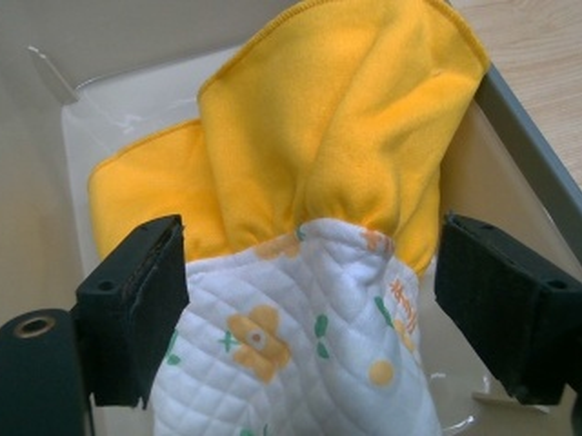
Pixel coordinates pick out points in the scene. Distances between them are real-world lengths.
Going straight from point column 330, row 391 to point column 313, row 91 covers 0.090 meters.
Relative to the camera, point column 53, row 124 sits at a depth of 0.219 meters.
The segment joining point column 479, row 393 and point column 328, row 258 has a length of 0.117 meters.
